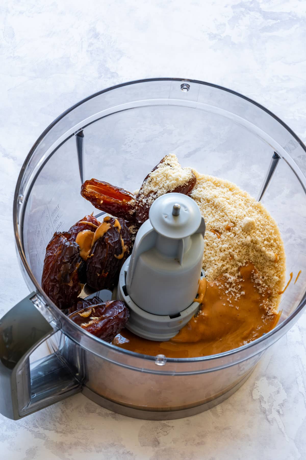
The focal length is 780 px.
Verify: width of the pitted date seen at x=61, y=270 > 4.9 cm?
No.
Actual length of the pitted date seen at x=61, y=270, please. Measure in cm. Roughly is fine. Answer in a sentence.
The true length of the pitted date seen at x=61, y=270, not its pixel size, is 5 cm.
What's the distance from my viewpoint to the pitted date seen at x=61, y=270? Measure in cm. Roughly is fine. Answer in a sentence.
The camera's distance to the pitted date seen at x=61, y=270 comes out to 47 cm.
